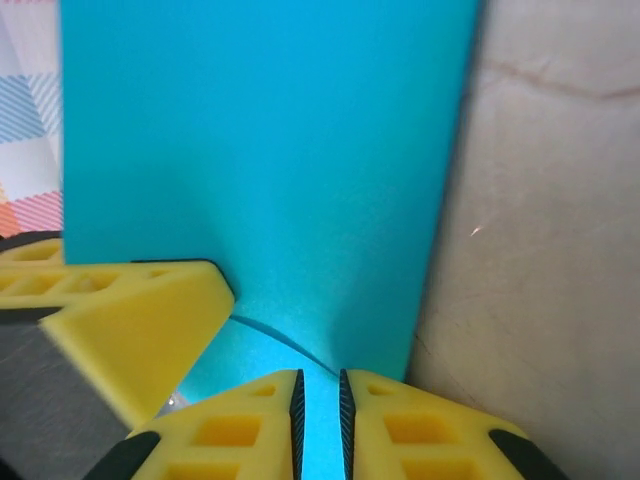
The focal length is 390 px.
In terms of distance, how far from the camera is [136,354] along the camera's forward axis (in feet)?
0.287

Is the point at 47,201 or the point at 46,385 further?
the point at 47,201

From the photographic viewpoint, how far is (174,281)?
0.305 ft

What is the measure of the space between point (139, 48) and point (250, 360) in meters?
0.085

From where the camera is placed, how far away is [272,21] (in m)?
0.068

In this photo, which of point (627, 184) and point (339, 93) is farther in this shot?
point (339, 93)

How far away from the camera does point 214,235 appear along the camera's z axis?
0.099m

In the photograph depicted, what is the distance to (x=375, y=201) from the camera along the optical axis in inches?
2.81

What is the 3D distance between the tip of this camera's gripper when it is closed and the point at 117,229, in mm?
68

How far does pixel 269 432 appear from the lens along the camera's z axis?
2.48 inches

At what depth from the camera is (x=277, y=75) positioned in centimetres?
7.2

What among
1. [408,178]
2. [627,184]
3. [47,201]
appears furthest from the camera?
[47,201]

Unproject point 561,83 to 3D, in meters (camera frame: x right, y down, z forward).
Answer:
(0.029, -0.019, 0.046)

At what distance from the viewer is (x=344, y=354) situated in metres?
0.093

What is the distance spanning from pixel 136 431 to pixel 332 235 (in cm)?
4.9

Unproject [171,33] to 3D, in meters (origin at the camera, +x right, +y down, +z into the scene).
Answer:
(-0.030, -0.043, 0.080)

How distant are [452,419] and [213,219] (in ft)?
0.222

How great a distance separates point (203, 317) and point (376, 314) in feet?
0.145

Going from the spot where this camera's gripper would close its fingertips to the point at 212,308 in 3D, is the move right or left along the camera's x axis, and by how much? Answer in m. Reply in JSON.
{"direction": "left", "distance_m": 0.028}

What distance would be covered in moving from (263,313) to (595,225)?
7.6 centimetres

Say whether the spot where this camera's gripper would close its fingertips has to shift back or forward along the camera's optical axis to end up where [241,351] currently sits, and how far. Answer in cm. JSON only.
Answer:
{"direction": "forward", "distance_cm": 2.3}

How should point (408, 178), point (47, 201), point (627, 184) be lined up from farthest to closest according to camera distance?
1. point (47, 201)
2. point (408, 178)
3. point (627, 184)

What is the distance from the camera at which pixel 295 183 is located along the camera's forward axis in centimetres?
8.0

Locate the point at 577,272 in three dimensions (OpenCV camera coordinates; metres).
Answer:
(0.034, 0.004, 0.051)

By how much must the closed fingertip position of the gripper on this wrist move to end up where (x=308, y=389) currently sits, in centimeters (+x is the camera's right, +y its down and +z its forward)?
(-0.3, 0.5, 1.2)

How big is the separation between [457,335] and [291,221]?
40 mm

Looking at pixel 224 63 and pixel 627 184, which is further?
pixel 224 63
